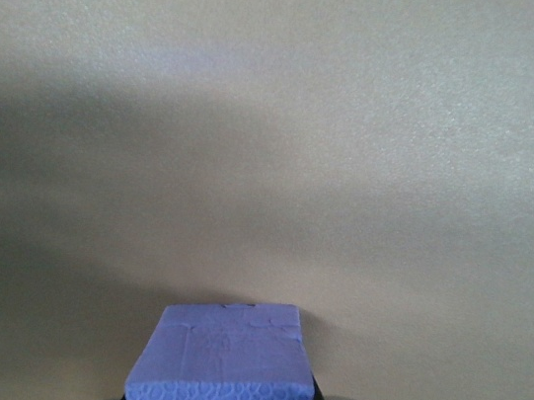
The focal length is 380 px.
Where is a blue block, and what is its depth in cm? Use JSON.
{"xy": [221, 386], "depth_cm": 11.2}
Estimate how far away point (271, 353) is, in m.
0.128
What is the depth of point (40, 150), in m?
0.153
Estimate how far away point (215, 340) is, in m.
0.136
